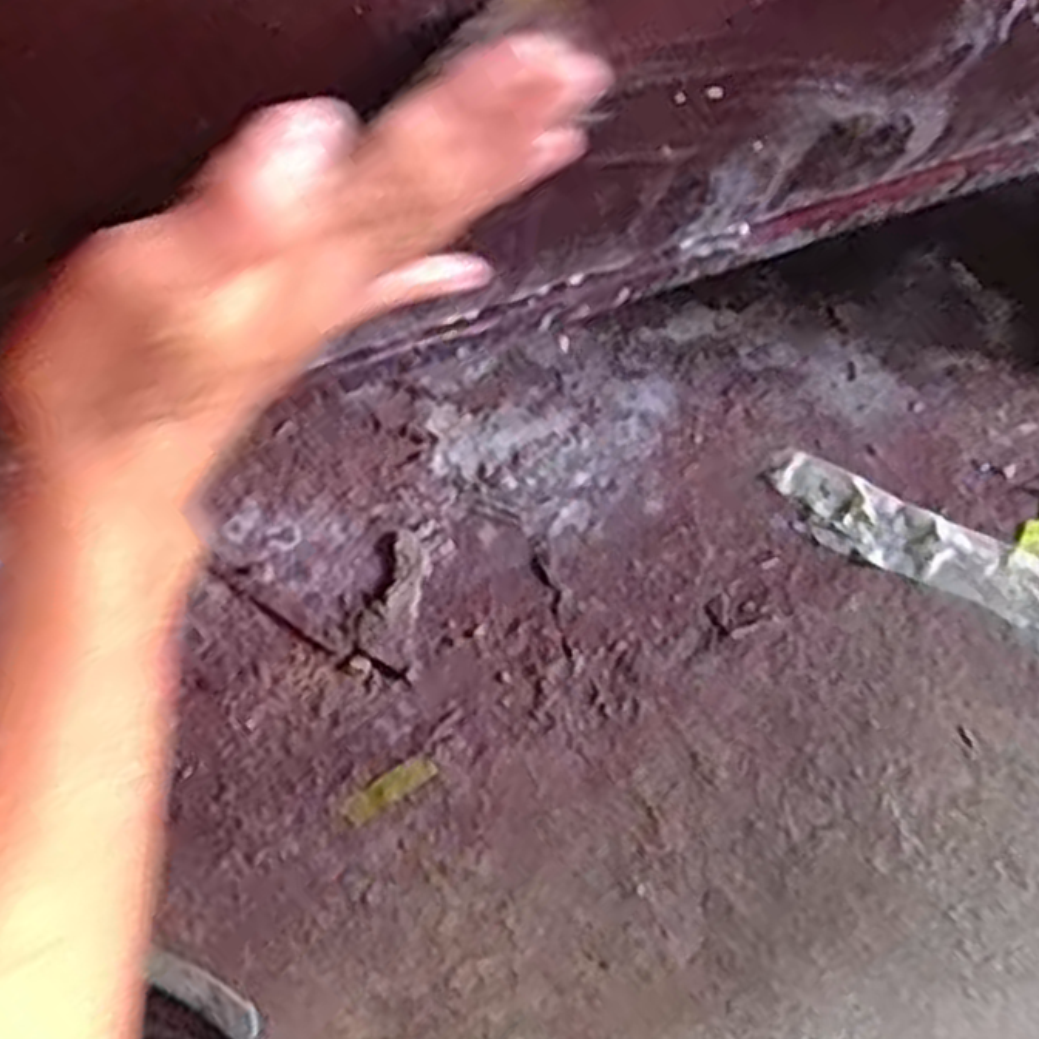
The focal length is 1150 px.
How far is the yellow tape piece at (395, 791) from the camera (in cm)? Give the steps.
Endpoints: (344, 819), (434, 762)
True size ≈ 6.6 cm
Apparent size = √((434 − 344)² + (819 − 762)²) = 107 px
Distance = focal length × true size / apparent size = 1150 × 6.6 / 107 = 70.9 cm
